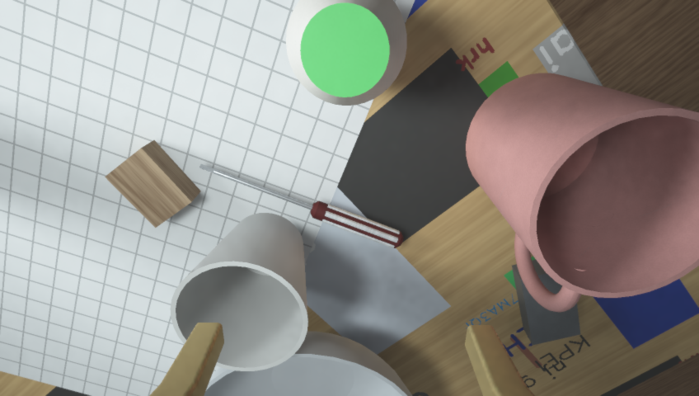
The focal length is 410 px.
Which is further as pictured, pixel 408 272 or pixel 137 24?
pixel 408 272

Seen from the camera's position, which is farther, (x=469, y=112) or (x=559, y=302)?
(x=469, y=112)

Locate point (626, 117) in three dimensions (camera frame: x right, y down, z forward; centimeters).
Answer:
(11.1, -3.2, 16.6)

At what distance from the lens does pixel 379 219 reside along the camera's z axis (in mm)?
312

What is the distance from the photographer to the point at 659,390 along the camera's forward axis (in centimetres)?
135.7

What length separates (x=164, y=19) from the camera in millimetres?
258

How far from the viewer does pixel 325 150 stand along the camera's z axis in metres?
0.291

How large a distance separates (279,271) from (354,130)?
0.110 metres

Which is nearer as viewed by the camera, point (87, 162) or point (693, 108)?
point (87, 162)

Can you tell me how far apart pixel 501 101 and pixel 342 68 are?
14.9 centimetres

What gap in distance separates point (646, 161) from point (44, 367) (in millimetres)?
496

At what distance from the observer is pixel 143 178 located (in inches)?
10.98

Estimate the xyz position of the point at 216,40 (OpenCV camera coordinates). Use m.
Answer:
(-0.084, -0.099, 0.262)

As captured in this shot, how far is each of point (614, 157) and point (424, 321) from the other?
0.615 ft

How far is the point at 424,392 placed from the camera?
38.2 centimetres

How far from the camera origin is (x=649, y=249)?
21.4 centimetres

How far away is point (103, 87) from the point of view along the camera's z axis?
27.4cm
